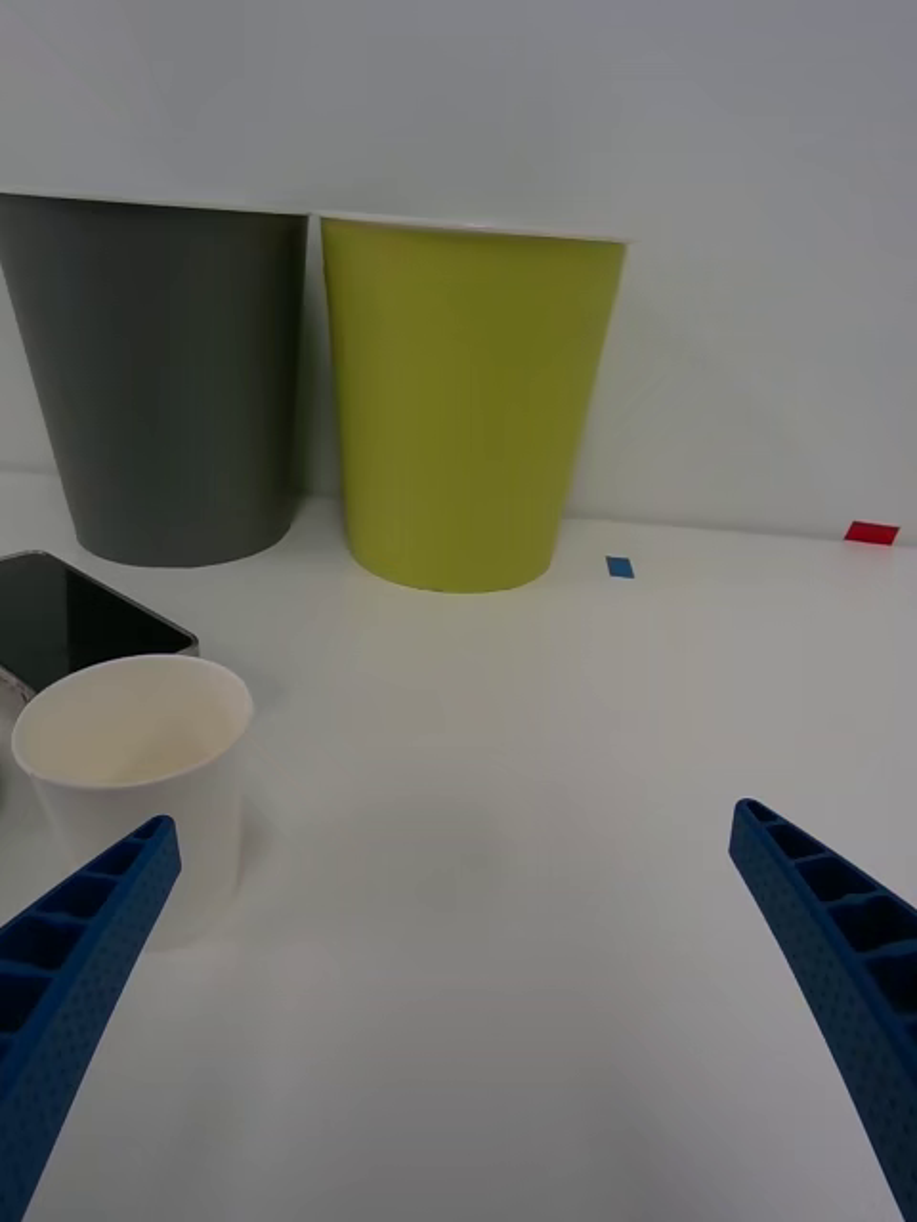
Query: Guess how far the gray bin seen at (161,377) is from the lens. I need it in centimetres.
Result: 45.3 cm
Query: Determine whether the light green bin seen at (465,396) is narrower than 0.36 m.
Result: yes
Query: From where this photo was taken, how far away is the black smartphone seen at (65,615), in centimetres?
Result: 38.2 cm
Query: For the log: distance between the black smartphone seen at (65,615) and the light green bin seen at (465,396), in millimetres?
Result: 252 mm
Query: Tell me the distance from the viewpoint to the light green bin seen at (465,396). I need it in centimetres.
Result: 44.7 cm
